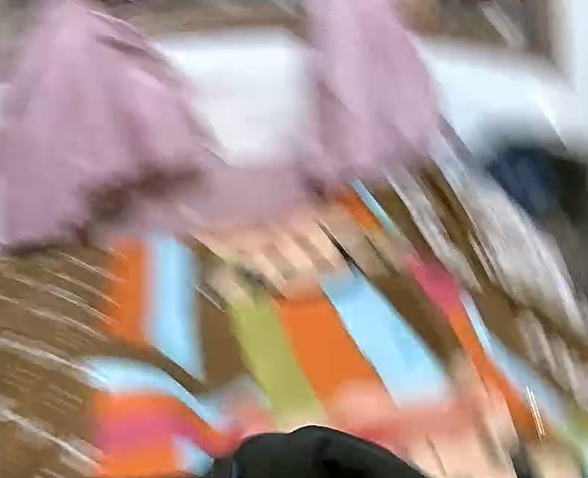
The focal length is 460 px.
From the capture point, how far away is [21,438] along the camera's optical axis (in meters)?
0.331

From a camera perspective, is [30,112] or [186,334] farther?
[30,112]

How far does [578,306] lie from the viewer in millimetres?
717

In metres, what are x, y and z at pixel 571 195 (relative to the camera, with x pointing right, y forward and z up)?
(0.669, 0.965, 0.145)

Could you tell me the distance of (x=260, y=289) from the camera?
0.748 metres

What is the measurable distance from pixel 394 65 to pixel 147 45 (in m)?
0.567

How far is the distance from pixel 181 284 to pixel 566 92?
4.506 ft

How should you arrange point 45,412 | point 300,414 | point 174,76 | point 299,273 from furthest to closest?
point 174,76, point 299,273, point 300,414, point 45,412

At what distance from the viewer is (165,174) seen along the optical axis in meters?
1.042

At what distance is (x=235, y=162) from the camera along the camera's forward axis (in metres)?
1.088

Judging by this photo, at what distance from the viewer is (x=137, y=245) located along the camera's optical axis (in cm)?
85.5

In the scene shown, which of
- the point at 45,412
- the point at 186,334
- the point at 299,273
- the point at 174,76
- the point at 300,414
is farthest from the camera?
the point at 174,76

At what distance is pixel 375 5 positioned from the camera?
3.294 feet

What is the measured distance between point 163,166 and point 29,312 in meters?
0.572

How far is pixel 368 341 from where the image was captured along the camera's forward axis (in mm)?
600

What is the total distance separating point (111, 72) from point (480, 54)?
0.973 meters

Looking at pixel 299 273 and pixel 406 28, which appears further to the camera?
pixel 406 28

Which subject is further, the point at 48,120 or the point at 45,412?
the point at 48,120

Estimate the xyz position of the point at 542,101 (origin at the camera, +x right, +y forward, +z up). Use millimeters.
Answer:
(788, 1277, 485)

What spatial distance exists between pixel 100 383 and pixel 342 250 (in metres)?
0.556

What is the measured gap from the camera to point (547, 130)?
1.033 metres

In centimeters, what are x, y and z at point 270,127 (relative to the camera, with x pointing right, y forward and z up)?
(-5.1, 109.1, 27.4)

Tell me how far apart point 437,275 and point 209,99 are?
2.104 ft
